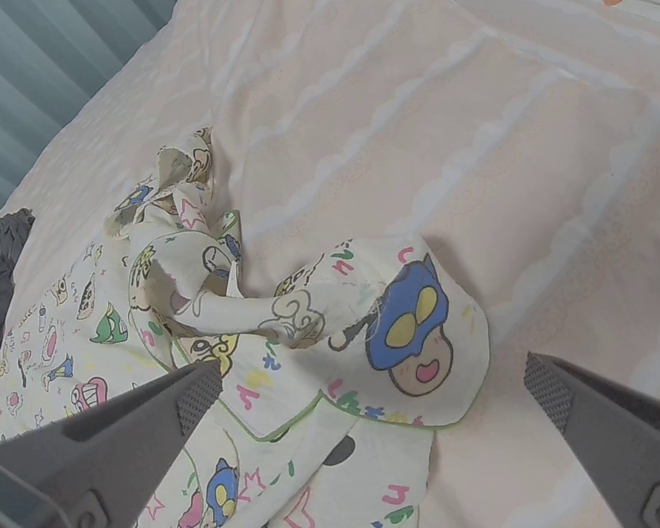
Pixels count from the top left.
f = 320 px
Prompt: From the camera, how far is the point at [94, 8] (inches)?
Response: 35.3 in

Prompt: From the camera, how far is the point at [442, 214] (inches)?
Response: 6.8 in

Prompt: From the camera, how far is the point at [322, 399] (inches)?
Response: 5.5 in

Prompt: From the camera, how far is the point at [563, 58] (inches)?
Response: 7.0 in

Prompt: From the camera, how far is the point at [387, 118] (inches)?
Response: 8.4 in

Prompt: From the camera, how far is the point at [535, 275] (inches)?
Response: 5.4 in

